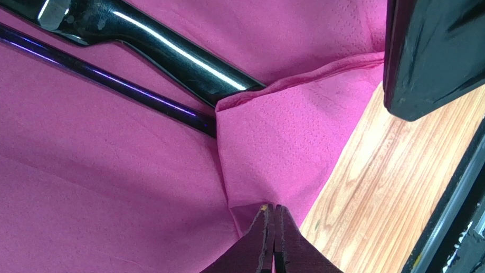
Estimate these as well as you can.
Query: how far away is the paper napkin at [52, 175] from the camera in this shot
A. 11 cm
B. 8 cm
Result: A.
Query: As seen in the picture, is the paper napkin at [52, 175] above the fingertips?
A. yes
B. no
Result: A.
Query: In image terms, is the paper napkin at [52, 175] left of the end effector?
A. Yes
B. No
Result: A.
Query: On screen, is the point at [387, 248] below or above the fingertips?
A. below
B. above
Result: A.
